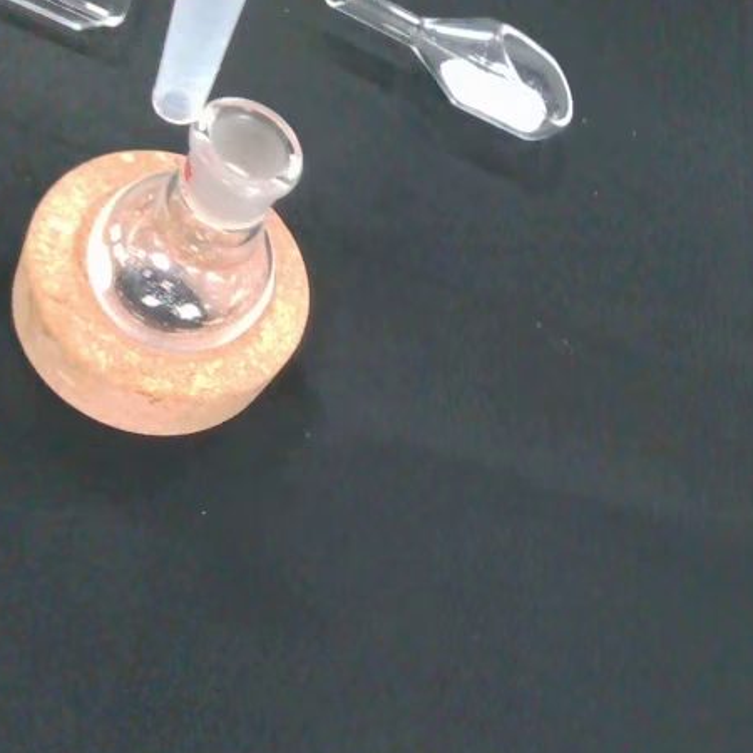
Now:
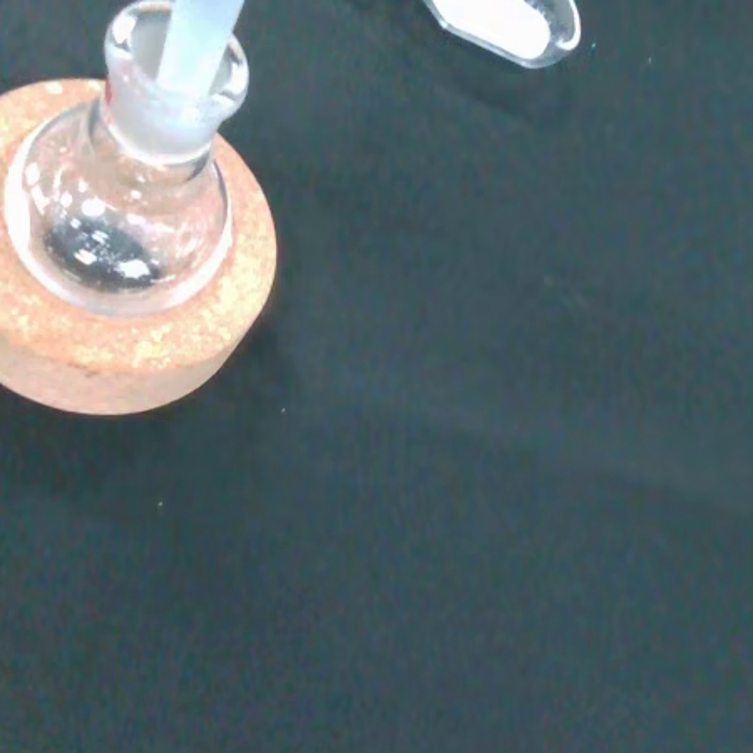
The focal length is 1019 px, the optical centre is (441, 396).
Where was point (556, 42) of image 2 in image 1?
[551, 119]
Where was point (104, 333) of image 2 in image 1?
[166, 367]
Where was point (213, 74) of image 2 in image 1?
[274, 161]
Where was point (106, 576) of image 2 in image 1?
[157, 573]
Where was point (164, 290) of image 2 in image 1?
[215, 330]
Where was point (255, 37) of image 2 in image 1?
[291, 111]
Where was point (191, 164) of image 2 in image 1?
[247, 231]
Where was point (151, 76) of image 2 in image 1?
[224, 159]
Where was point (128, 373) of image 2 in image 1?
[185, 401]
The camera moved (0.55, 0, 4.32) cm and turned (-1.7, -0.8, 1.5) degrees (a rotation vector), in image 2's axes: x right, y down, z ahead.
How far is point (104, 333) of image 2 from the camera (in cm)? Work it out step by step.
Same point in image 1: (166, 367)
Lens distortion: small
With the camera's turn undone = (166, 367) rotated by (1.7, 0.8, -1.5) degrees = (180, 344)
Disparity in x = 180 - 104 = 76 px
Pixels from centre = 180 - 441 = -261 px
Depth = (focal length · move right - pixels from centre · move ahead) / disparity = (1019 · 0.55 - (-261) · 4.32) / 76 = (560.45 - (-1127.52)) / 76 = 1687.97 / 76 = 22.2 cm
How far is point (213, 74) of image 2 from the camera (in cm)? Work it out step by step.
Same point in image 1: (274, 161)
Lens distortion: small
With the camera's turn undone = (274, 161) rotated by (1.7, 0.8, -1.5) degrees = (281, 134)
Disparity in x = 281 - 213 = 68 px
Pixels from centre = 281 - 441 = -160 px
Depth = (focal length · move right - pixels from centre · move ahead) / disparity = (1019 · 0.55 - (-160) · 4.32) / 68 = (560.45 - (-691.2)) / 68 = 1251.65 / 68 = 18.4 cm
